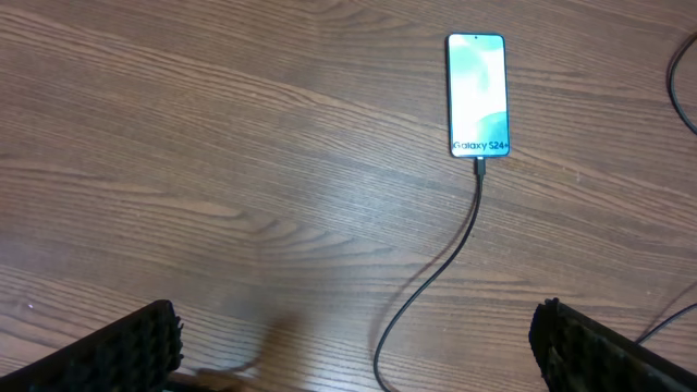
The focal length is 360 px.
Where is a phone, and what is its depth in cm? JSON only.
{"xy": [477, 92], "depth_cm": 43.9}
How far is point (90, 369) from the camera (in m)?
0.068
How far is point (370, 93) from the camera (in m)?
0.435
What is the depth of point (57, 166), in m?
0.397
